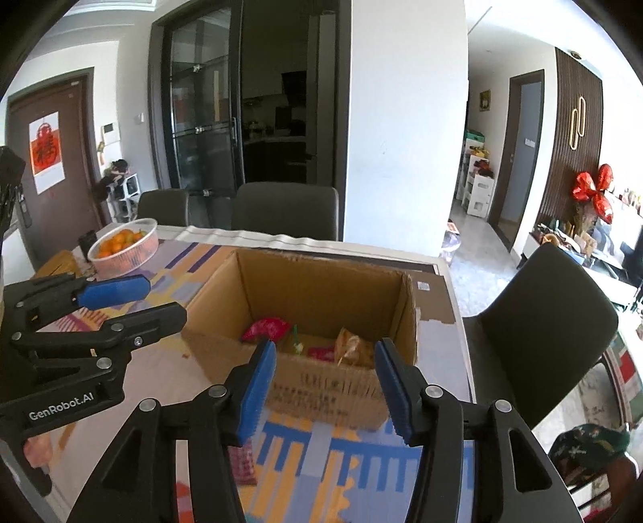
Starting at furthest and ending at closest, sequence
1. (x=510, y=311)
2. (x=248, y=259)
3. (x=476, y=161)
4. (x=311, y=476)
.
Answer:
(x=476, y=161)
(x=510, y=311)
(x=248, y=259)
(x=311, y=476)

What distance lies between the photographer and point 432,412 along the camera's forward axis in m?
0.068

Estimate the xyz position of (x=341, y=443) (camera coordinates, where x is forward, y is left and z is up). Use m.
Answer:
(0.256, -0.020, -0.206)

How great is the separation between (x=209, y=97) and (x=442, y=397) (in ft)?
6.357

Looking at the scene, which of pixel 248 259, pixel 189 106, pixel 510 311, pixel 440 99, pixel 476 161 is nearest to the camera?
pixel 248 259

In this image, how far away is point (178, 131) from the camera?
143.9cm

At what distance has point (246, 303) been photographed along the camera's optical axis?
0.377 m

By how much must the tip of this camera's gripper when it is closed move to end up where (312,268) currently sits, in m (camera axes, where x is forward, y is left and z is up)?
(0.185, 0.017, 0.047)

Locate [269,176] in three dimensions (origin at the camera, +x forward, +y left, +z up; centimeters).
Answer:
(335.7, 81.6, 147.7)

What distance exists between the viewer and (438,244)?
137.3cm

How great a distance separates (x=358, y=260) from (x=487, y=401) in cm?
51.6

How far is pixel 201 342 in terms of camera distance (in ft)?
0.711

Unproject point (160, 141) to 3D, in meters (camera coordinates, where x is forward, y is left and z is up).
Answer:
(1.435, 1.318, 1.087)

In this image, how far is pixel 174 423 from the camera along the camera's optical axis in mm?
61

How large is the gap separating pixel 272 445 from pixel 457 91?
1.473 metres

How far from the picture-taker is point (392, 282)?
0.298 meters

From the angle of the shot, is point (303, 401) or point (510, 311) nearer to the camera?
point (303, 401)

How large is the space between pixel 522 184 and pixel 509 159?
1.344 ft

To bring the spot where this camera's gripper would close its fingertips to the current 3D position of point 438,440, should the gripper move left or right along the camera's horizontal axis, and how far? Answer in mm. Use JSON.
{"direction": "right", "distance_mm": 31}

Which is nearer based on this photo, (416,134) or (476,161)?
(416,134)

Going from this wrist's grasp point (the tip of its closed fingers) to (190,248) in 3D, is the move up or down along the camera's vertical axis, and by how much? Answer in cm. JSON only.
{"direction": "up", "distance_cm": 12.0}

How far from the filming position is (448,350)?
0.369 metres

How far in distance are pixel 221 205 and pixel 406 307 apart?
183.3 centimetres

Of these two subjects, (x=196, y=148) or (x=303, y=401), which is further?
(x=196, y=148)

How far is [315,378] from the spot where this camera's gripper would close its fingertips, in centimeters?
8.7

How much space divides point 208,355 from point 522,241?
273.8 centimetres

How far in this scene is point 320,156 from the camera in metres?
1.445
